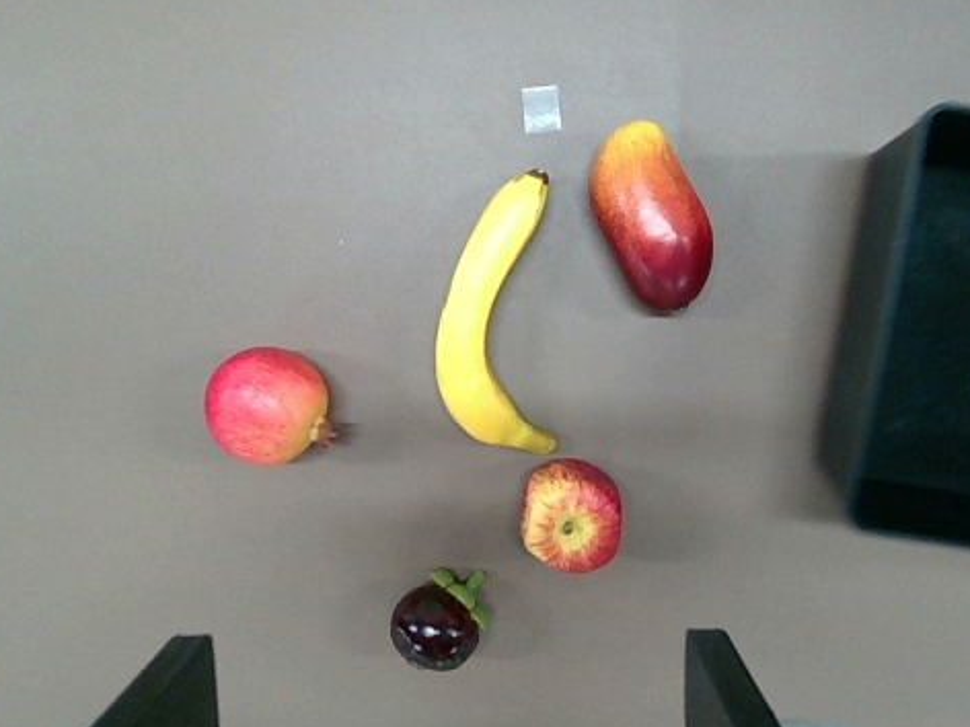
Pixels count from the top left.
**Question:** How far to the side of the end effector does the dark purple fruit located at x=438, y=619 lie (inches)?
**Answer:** Left by 1.4 in

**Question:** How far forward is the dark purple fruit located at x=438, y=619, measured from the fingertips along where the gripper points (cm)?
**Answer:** Approximately 35.3 cm

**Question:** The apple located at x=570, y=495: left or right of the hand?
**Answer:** Right

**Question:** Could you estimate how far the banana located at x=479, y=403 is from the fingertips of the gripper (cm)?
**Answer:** Approximately 36.4 cm

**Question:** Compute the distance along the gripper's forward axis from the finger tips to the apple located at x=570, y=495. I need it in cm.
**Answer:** Approximately 33.4 cm

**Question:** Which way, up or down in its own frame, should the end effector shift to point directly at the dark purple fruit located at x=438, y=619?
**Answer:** Down

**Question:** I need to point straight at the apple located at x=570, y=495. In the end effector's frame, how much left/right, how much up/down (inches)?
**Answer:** Right by 2.0 in / down by 2.3 in

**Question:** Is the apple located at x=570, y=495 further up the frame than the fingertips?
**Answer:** Yes

